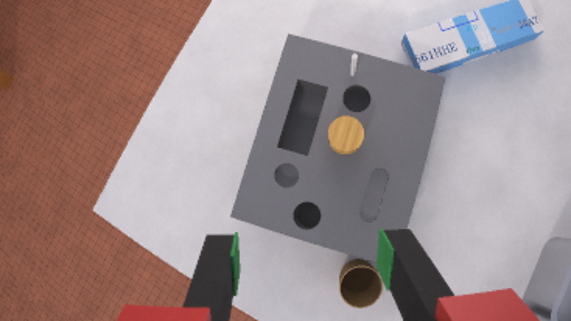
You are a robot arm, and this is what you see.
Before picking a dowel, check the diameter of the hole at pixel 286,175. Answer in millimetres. roughly 23 millimetres
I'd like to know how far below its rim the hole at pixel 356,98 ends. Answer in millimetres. roughly 26 millimetres
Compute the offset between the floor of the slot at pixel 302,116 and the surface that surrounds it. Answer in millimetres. roughly 35 millimetres
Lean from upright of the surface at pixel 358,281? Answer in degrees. roughly 89 deg
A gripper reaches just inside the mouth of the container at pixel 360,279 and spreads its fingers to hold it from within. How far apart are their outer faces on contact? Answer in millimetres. roughly 38 millimetres
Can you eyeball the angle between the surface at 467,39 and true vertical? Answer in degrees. roughly 90 deg
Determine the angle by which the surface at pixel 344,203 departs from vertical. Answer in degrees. roughly 90 deg
